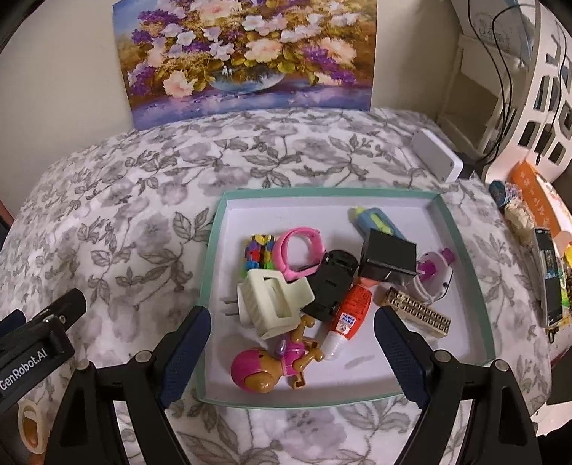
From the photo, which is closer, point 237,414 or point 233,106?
point 237,414

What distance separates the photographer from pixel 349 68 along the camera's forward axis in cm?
40.1

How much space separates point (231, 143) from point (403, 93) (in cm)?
47.0

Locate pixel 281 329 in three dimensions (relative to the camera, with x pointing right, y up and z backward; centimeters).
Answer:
(-0.4, -7.3, -16.6)

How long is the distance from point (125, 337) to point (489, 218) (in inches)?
21.64

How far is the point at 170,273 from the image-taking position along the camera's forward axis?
0.24 meters

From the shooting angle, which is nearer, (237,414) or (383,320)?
(383,320)

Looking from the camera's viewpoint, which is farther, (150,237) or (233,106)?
(233,106)

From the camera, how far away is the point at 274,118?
0.44m

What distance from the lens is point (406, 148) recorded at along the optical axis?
38.0cm

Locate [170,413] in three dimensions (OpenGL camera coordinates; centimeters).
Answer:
(-11.2, -16.9, -15.2)

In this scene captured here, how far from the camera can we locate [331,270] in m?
0.21

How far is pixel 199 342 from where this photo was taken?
95 mm

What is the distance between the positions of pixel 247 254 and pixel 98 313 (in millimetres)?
214

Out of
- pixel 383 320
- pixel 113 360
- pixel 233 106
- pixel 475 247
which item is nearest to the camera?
pixel 383 320

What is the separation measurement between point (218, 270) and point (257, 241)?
58 mm

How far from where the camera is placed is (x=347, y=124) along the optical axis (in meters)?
0.42

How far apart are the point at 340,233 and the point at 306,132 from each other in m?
0.23

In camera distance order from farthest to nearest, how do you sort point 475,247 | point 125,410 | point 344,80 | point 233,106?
point 233,106, point 344,80, point 475,247, point 125,410

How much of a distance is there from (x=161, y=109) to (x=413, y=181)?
56.0 centimetres

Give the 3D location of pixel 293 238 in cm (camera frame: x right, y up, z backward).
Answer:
(0.8, -0.7, -26.4)

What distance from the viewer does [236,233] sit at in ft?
0.89

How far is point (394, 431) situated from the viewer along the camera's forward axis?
13.6cm
